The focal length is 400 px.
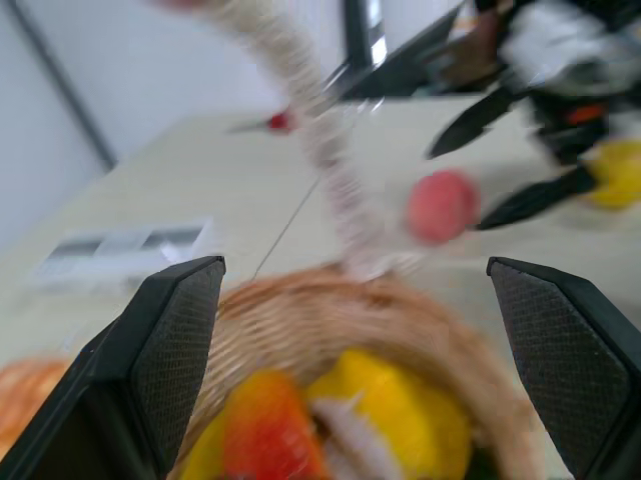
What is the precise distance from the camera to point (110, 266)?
38.3 cm

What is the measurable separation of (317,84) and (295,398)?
148 millimetres

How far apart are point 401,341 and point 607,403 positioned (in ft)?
0.469

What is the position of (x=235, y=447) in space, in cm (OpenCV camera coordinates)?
(-4.0, 9.7, 18.4)

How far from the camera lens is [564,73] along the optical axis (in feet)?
0.631

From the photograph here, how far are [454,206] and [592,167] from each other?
110mm

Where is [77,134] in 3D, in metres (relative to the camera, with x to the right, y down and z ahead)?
(-0.496, -0.222, 0.797)

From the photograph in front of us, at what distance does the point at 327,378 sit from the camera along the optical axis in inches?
8.39

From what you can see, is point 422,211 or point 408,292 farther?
point 422,211

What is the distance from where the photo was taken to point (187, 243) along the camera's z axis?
1.270 feet

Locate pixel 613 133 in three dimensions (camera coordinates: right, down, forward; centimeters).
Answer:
(16.7, -6.2, 22.2)

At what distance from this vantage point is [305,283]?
0.706ft

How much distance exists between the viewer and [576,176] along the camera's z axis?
9.53 inches

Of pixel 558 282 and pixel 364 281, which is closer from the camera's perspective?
pixel 558 282

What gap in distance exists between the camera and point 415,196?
34.8 cm

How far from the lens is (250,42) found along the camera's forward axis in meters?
0.116

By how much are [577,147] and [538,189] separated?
0.105ft

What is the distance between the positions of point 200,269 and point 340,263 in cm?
11.5

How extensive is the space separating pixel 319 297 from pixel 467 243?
180 mm

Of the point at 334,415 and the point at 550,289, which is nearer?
the point at 550,289

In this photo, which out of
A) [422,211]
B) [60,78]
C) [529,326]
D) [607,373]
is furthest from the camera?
[60,78]

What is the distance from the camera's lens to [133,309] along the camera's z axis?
0.070m

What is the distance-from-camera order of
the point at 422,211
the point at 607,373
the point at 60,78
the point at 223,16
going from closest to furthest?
the point at 607,373 < the point at 223,16 < the point at 422,211 < the point at 60,78
